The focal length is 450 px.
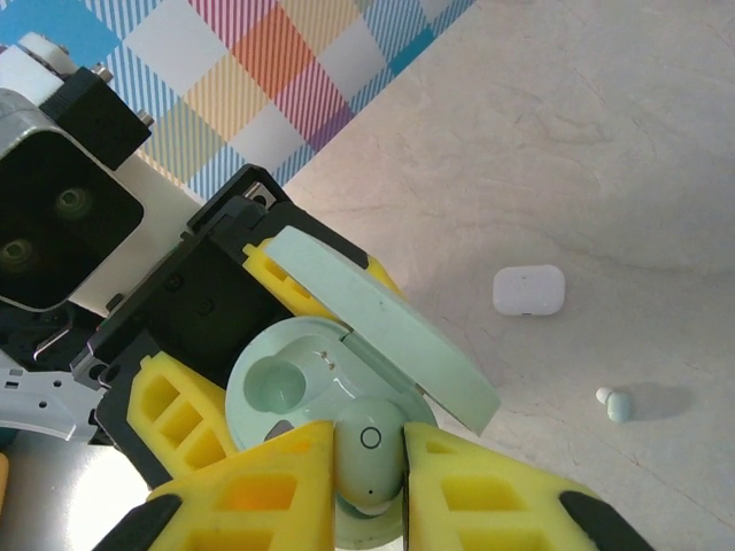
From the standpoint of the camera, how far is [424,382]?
75mm

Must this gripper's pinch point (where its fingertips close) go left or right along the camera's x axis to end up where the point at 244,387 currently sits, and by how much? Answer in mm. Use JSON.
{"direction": "left", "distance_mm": 31}

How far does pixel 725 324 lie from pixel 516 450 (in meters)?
0.177

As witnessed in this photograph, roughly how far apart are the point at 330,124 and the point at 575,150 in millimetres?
390

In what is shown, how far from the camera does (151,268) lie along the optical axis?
0.152 m

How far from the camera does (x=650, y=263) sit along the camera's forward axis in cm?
36.6

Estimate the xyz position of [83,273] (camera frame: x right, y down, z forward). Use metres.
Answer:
(-0.073, -0.001, 0.117)

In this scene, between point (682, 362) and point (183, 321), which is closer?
point (183, 321)

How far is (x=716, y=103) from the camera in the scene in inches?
15.82

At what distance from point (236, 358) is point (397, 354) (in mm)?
101

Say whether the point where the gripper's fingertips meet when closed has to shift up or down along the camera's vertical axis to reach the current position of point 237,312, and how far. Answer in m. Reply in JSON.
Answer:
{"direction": "up", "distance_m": 0.023}

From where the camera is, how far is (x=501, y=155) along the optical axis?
1.613 feet

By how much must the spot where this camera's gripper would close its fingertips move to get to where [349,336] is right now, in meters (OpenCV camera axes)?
(-0.005, -0.020, 0.019)

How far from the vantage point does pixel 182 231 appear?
0.157 metres

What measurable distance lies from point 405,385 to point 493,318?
1.069ft

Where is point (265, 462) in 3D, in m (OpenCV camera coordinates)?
(-0.016, 0.030, 0.073)

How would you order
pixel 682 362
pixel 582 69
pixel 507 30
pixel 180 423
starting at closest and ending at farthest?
pixel 180 423 < pixel 682 362 < pixel 582 69 < pixel 507 30

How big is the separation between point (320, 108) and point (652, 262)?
50.4 centimetres

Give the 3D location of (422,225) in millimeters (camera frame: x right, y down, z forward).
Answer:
(66, -57, 500)

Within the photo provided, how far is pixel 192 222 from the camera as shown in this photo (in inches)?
6.18

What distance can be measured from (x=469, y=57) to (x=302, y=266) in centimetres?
60.2

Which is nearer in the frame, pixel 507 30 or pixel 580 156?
pixel 580 156

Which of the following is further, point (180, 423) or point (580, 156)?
point (580, 156)

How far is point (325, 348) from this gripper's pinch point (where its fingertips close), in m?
0.028

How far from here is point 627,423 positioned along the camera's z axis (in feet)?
1.063

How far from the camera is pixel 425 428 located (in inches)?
3.34

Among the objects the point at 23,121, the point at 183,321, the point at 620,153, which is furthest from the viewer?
the point at 620,153
